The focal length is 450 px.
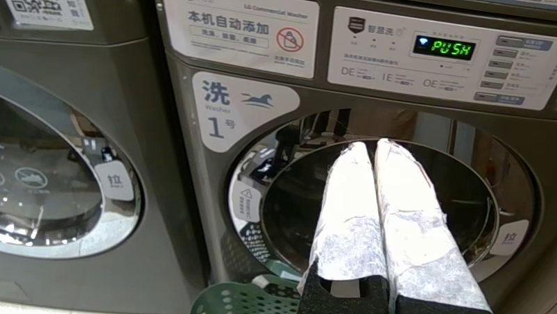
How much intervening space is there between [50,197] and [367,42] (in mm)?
704

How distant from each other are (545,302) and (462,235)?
320 mm

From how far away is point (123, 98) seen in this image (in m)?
0.713

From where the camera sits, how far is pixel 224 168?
0.756 metres

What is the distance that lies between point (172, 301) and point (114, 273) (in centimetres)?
17.3

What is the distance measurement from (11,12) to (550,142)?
734mm

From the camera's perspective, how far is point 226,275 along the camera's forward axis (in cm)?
102.6

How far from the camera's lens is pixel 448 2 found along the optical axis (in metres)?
0.471

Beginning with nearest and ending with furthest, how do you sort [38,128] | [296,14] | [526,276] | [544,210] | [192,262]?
[296,14] → [544,210] → [38,128] → [526,276] → [192,262]

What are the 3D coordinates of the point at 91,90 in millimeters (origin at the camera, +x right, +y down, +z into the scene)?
(-271, -97, 707)

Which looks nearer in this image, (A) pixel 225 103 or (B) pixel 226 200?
(A) pixel 225 103

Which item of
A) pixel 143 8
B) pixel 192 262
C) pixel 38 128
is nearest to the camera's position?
pixel 143 8

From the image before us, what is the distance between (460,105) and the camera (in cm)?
56.5

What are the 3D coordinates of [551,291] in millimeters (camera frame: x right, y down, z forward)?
(576, 284, 880)

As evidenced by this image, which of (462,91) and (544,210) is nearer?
(462,91)

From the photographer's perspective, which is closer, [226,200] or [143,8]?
[143,8]

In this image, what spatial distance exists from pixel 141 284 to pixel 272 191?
54.5cm

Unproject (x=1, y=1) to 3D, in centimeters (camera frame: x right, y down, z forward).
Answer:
(-34.0, -19.2, 61.2)

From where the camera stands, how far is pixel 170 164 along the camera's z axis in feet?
2.756

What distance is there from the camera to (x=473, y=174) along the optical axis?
2.200 feet

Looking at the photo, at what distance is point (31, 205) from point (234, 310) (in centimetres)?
47.8

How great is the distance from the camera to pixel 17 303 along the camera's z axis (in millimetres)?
1296

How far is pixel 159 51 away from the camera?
689 mm
